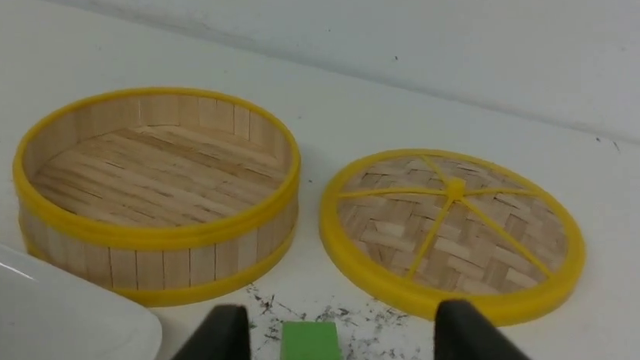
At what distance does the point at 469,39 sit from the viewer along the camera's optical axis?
776 millimetres

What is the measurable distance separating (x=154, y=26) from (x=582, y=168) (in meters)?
0.57

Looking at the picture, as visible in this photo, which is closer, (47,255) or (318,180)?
(47,255)

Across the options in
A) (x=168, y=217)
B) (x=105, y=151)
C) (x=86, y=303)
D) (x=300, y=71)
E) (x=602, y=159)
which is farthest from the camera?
(x=300, y=71)

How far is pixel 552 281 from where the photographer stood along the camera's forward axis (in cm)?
53.3

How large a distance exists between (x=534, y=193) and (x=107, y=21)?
0.61 m

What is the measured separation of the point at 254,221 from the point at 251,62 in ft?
1.33

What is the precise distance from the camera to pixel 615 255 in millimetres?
600

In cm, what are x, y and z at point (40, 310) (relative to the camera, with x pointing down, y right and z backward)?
(9.0, -19.3, -48.3)

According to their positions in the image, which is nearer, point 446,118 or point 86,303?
point 86,303

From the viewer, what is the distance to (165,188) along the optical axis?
58.1 cm

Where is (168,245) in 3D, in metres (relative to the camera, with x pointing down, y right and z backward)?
(0.044, -0.103, -0.474)

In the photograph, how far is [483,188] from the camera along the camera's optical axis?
606 millimetres

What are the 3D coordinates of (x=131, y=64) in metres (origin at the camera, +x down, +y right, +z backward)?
(-0.139, -0.225, -0.832)

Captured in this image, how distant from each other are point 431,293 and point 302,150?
24.0cm

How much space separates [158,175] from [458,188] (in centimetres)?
25.5

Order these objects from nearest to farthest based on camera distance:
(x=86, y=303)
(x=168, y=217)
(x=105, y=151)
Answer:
(x=86, y=303) < (x=168, y=217) < (x=105, y=151)

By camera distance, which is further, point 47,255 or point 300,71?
point 300,71

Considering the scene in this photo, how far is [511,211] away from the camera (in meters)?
0.58

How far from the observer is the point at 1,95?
2.438 ft

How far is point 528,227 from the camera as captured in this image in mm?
573

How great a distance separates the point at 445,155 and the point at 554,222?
0.12 m

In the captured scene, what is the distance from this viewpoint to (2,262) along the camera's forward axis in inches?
20.02
